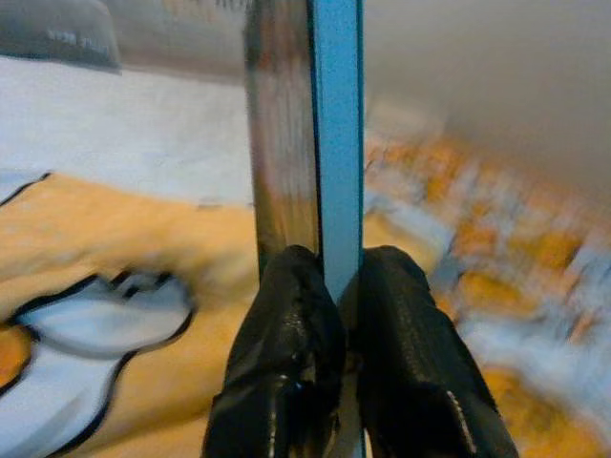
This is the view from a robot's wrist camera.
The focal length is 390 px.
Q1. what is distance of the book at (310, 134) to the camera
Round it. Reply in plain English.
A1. The camera is 8 cm from the book at (310, 134).

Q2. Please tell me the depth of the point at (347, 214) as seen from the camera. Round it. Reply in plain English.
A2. Close to 8 cm.

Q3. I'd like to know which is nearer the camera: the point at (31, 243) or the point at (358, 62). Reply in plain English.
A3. The point at (358, 62), I think.

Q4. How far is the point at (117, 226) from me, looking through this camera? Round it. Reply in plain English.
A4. About 36 cm from the camera.

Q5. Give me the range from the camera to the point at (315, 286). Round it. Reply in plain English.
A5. That's 7 cm.

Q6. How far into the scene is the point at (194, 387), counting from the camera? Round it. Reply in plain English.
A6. The point at (194, 387) sits about 25 cm away.

